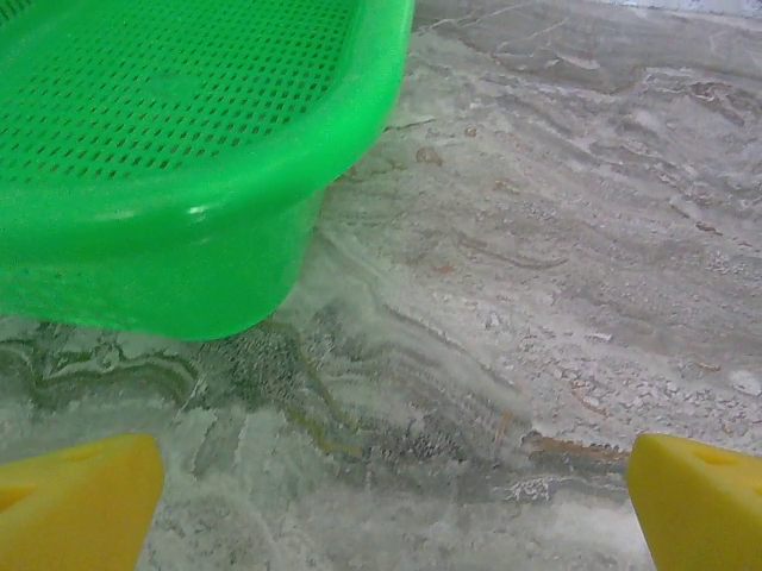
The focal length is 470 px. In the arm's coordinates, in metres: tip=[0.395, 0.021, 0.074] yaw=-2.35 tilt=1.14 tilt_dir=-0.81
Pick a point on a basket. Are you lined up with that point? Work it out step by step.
Basket: pixel (179, 133)
Where the gripper would land if lowered straight down: (382, 527)
Error right in the picture ≈ -0.106 m
Error up in the picture ≈ 0.175 m
Picture right, in the arm's axes = (cos(yaw), sin(yaw)) = (cos(-2.35), sin(-2.35)) = (-0.703, -0.711)
Picture up, in the arm's axes = (-sin(yaw), cos(yaw)) = (0.711, -0.703)
Move = error right × picture right + error up × picture up = -0.106 × (-0.703, -0.711) + 0.175 × (0.711, -0.703) = (0.199, -0.048) m
Goal = tip + move = (0.395, 0.021) + (0.199, -0.048) = (0.594, -0.027) m
Distance to move = √(0.199² + (-0.048)²) = 0.205 m
Lined up (within 0.02 m)? 0.205 ≥ 0.02, so no
